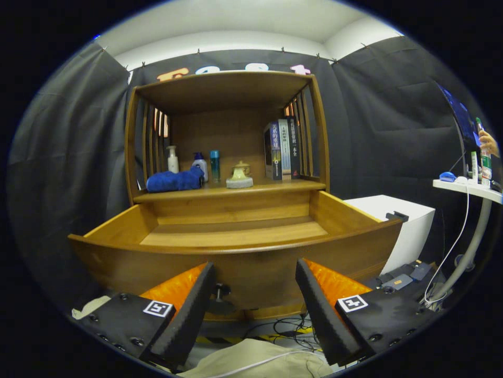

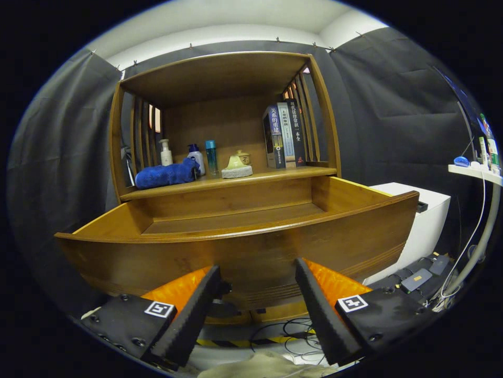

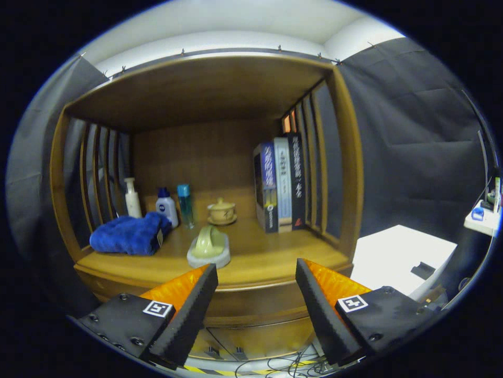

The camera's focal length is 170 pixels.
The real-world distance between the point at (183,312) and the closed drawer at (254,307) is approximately 19.4cm.
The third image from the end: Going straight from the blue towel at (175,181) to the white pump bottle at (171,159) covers 24.0cm.
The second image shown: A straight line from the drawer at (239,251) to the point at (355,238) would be 11.2cm long.
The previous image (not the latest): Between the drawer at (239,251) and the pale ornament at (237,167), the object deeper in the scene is the pale ornament.
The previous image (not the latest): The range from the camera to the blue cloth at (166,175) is 41.2cm.
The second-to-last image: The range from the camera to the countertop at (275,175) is 36.0cm.
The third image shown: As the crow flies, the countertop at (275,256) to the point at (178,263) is 18.0cm.
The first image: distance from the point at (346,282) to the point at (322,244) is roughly 6.1cm
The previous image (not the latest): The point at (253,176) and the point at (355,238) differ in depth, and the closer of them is the point at (355,238).
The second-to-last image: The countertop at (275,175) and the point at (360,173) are 108.1cm apart.
